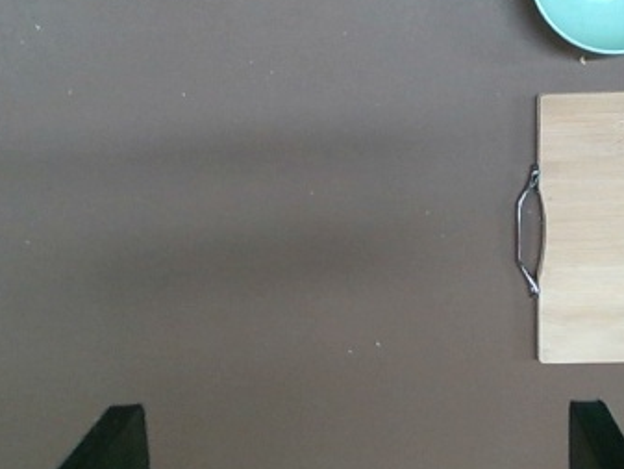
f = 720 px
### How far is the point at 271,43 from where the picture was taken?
59.7cm

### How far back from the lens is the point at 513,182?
59.6cm

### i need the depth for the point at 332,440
68.8cm

